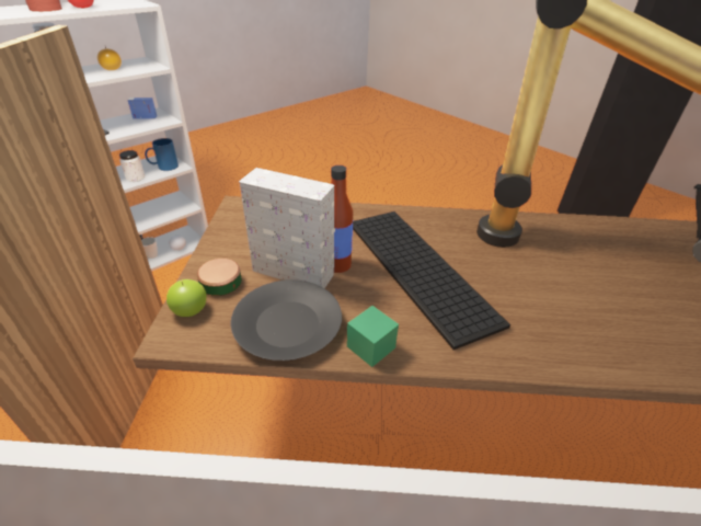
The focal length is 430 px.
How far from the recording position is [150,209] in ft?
6.074

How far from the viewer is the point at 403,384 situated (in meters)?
0.732

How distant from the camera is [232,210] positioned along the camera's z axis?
3.614ft

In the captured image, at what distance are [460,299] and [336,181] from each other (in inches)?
13.14

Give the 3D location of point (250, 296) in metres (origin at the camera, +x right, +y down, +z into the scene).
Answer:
(-0.194, 0.065, 0.826)

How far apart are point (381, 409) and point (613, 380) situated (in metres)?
0.772

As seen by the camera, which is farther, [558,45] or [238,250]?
[238,250]

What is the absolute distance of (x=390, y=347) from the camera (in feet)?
2.445

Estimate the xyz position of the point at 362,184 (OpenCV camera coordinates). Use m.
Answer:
(0.068, -0.461, 2.509)

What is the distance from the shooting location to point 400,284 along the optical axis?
0.885m

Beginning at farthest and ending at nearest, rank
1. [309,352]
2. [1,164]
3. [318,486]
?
[1,164]
[309,352]
[318,486]

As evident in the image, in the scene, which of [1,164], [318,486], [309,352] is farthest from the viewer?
[1,164]

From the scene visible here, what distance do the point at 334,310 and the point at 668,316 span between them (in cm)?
66.2

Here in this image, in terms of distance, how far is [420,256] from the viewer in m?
0.944

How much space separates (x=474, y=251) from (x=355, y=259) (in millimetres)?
282

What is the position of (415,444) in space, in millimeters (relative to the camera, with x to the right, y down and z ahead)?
(194, 540, 1269)

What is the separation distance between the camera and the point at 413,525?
0.399 m

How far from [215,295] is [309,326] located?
20.7cm

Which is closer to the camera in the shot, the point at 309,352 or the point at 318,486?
the point at 318,486

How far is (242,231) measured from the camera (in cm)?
103.0

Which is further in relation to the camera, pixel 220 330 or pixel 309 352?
pixel 220 330

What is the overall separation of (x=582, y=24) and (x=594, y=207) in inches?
65.79

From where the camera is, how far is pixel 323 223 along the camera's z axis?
778 millimetres
